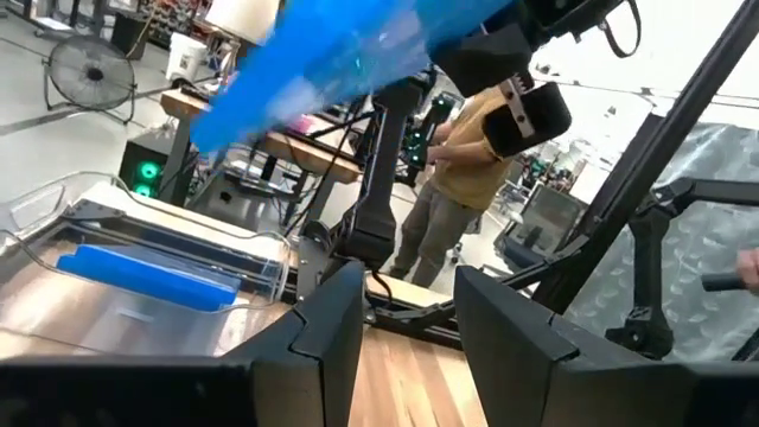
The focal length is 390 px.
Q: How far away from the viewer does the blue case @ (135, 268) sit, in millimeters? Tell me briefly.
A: Maybe 336 millimeters.
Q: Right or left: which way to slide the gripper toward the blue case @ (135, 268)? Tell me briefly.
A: That's left.
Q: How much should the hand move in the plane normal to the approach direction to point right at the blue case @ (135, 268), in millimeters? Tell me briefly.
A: It's 228 millimeters left and 102 millimeters down.
